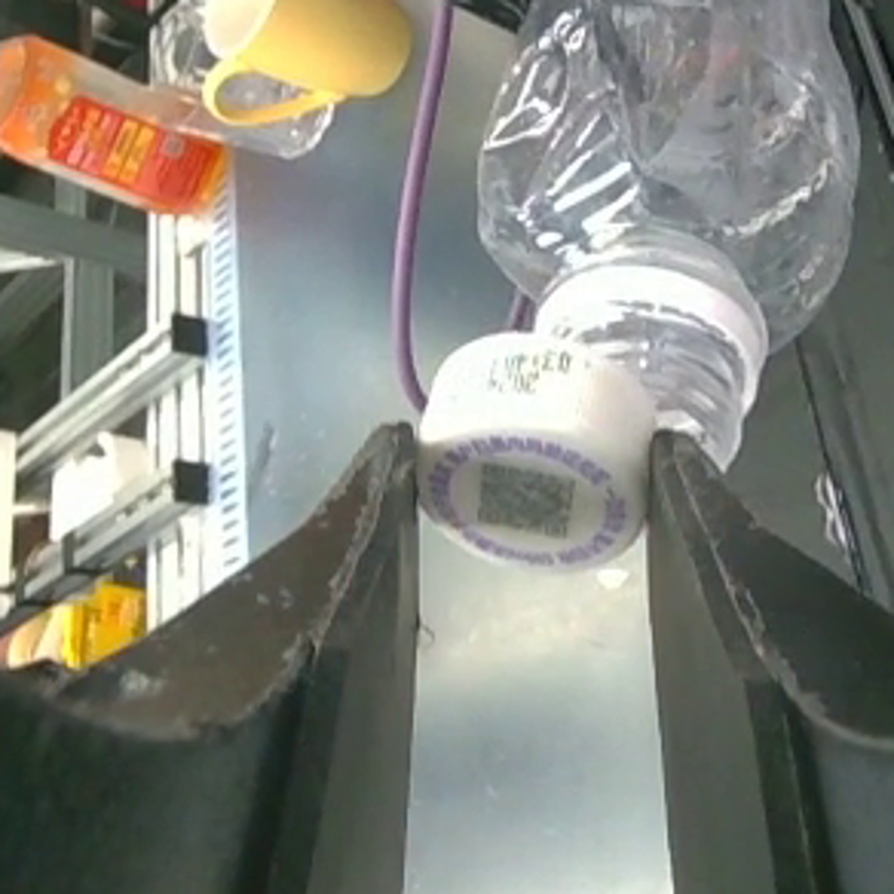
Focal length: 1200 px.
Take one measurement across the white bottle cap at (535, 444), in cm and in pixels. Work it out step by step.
True size ≈ 2.8 cm
Edges: (525, 564), (545, 338)
Apparent size = √((545 − 525)² + (564 − 338)²) = 227 px
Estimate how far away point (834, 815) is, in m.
0.049
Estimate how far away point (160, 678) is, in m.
0.073
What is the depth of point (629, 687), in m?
0.504
